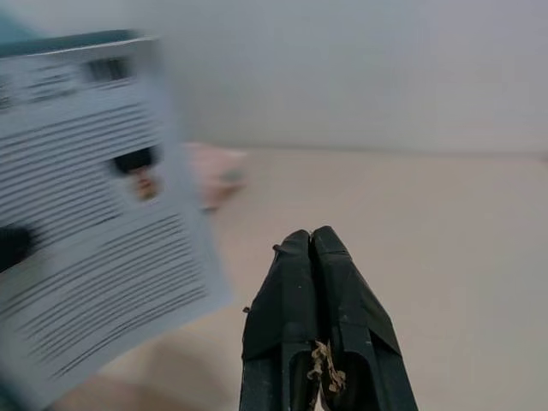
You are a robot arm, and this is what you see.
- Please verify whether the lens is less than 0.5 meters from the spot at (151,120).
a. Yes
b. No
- a
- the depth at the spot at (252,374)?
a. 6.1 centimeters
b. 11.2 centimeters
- a
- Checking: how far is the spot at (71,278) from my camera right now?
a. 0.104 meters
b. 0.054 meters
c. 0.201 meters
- c
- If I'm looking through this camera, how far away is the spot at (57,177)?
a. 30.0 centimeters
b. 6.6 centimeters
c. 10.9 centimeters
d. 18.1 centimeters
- d
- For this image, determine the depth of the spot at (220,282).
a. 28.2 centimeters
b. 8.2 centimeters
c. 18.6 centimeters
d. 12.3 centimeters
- a
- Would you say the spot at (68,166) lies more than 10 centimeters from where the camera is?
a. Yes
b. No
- a
